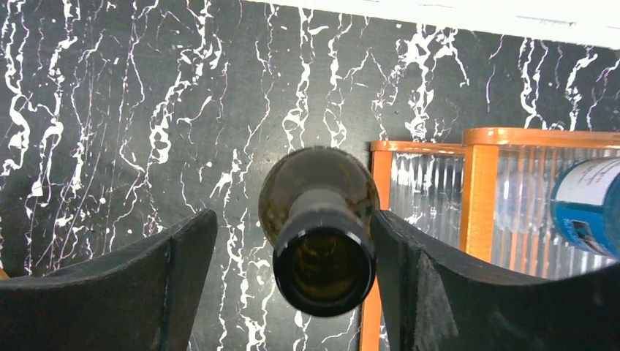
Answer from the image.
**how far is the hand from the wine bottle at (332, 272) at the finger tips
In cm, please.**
5.8 centimeters

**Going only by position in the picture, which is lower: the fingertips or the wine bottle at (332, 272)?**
the wine bottle at (332, 272)

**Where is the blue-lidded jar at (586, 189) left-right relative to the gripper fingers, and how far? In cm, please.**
17.6 centimeters to the right

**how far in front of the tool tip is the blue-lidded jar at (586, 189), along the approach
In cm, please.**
3.3 centimeters

